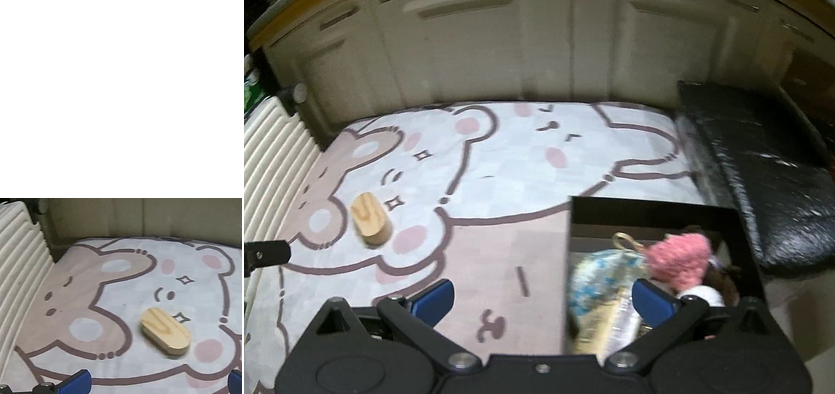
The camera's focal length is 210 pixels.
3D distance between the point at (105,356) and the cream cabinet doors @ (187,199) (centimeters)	38
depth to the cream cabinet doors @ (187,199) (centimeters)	42
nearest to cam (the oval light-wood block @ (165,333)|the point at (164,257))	oval light-wood block @ (165,333)
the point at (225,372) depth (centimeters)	27
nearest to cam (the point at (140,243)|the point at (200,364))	point at (200,364)
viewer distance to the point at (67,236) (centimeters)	57
